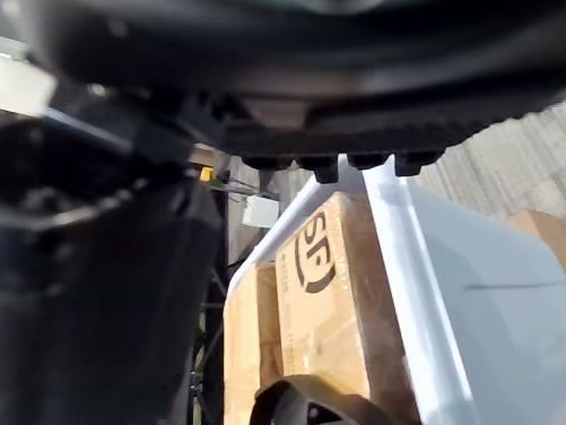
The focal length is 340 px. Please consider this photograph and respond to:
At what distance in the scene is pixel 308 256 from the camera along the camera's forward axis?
13.61 inches

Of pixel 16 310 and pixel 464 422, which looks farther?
pixel 464 422

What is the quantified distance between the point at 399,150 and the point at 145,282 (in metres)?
0.062

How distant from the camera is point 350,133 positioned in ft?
0.220

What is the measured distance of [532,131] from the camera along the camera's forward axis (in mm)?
771

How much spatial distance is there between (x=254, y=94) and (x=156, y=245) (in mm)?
28

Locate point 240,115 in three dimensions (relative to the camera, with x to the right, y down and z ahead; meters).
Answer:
(-0.007, -0.016, 0.061)

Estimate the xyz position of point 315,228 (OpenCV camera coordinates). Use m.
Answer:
(0.034, 0.018, 0.342)

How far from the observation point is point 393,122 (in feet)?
0.203

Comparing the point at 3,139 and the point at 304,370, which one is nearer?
the point at 3,139

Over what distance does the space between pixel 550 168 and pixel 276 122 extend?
88.7 cm

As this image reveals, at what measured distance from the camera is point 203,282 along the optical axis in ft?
0.221

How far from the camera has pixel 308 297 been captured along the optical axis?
0.334m

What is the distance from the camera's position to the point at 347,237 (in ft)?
1.004

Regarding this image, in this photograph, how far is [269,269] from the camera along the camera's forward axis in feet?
1.477

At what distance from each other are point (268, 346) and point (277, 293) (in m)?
0.066

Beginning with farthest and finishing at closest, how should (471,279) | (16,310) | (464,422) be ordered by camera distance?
1. (471,279)
2. (464,422)
3. (16,310)

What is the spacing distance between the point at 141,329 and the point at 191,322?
12 millimetres

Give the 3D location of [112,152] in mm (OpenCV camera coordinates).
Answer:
(-26, -9, 55)

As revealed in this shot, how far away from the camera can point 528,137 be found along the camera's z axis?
0.780m

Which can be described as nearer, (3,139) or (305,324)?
(3,139)

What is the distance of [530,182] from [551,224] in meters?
0.278

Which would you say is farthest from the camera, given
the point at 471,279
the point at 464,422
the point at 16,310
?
the point at 471,279
